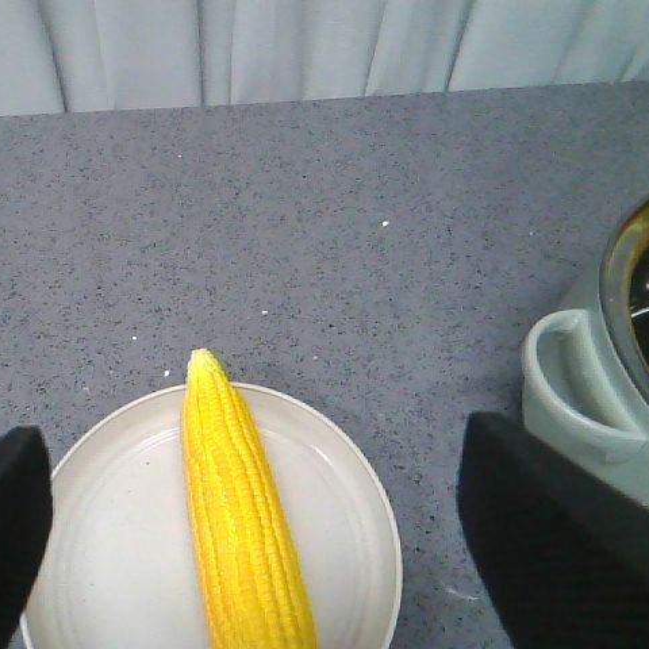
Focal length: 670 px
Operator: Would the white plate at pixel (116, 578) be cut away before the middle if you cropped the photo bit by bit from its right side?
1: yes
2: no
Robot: 2
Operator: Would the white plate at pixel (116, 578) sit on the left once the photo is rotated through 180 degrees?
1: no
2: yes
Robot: 1
